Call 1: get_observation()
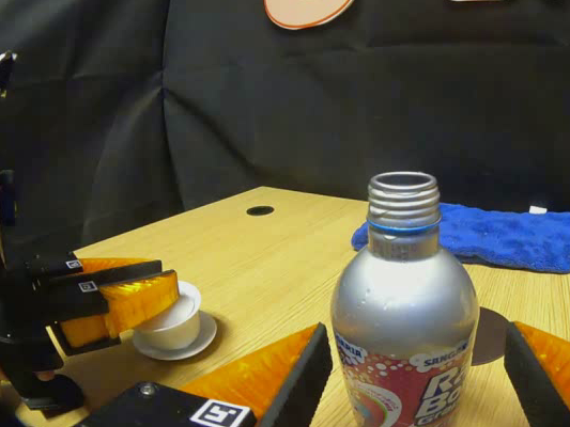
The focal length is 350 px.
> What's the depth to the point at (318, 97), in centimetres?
64.1
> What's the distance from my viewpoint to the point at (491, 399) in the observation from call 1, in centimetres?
18.7
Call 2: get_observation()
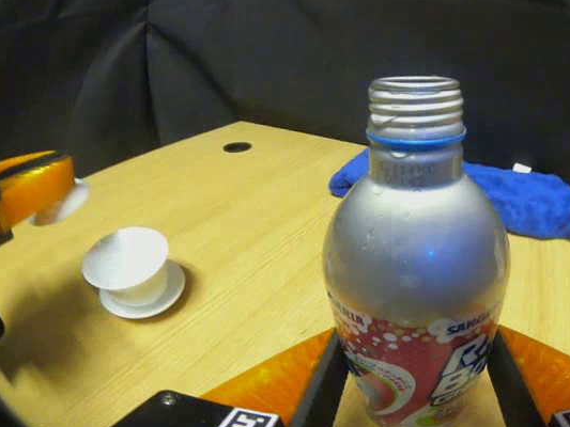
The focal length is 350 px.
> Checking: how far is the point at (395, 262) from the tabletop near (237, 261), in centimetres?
29.4
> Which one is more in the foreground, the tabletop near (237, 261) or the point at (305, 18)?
tabletop near (237, 261)
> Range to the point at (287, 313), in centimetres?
28.3
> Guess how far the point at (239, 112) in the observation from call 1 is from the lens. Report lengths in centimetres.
82.6
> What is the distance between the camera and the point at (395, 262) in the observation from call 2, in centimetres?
8.4
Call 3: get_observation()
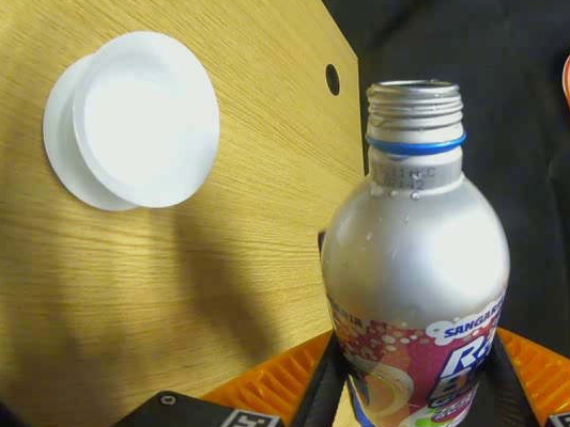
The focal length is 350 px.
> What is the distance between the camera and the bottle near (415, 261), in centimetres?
8.5
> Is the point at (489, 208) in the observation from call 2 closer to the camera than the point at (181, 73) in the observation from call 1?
Yes
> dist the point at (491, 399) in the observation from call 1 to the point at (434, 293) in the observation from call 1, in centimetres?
17.4
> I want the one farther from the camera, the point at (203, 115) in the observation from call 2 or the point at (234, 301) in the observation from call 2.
point at (203, 115) in the observation from call 2
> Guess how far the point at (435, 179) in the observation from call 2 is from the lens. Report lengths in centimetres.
8.2
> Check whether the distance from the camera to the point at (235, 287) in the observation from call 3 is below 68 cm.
Yes
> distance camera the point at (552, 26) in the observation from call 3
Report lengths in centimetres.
43.1
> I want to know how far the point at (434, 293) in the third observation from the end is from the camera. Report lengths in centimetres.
11.0
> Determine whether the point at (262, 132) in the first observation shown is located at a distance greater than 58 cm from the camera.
Yes
